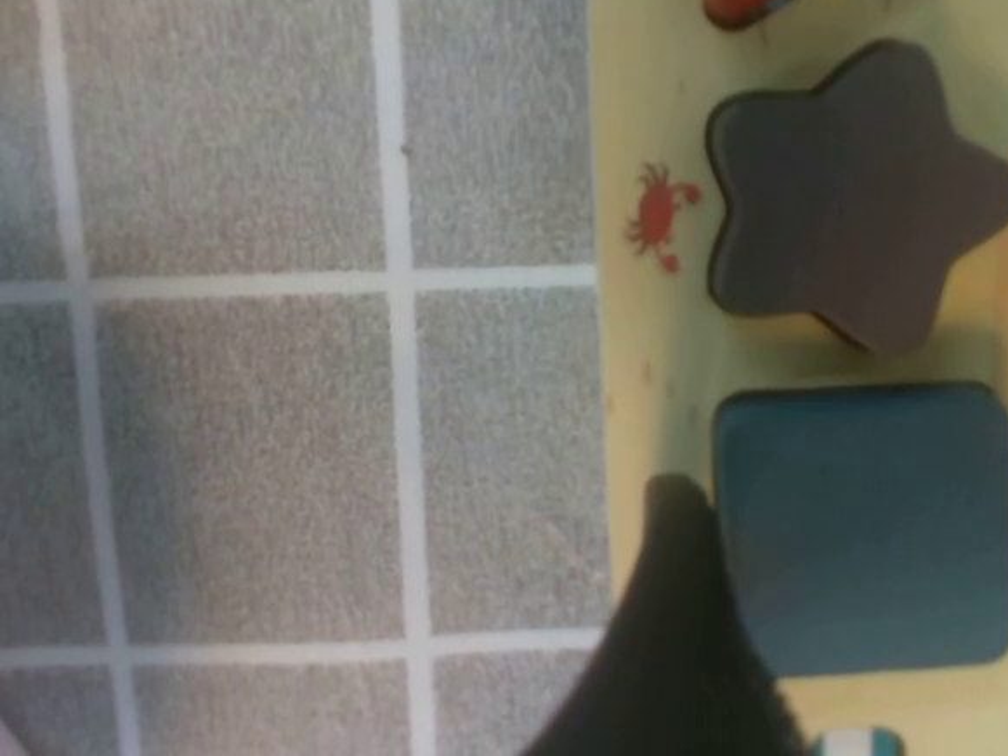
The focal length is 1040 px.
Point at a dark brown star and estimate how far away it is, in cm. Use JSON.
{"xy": [854, 191], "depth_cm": 12.1}
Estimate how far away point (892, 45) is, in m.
0.12
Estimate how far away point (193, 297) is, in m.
0.13
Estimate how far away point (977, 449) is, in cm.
12.6
